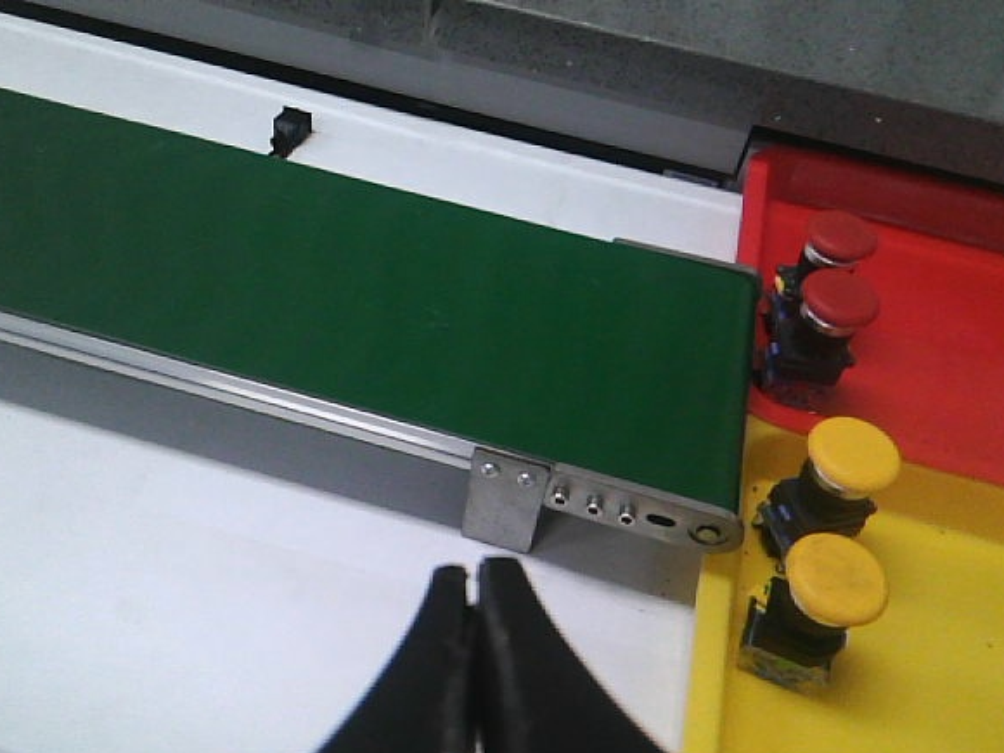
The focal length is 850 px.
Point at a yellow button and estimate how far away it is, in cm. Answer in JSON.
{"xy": [840, 584], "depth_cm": 31.7}
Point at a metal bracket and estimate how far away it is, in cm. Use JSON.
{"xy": [508, 485], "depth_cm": 36.5}
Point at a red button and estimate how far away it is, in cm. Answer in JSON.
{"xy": [843, 238], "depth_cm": 44.7}
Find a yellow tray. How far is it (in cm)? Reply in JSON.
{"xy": [913, 740], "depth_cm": 35.7}
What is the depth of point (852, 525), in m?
0.378
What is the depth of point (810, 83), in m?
0.521
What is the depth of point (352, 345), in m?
0.383
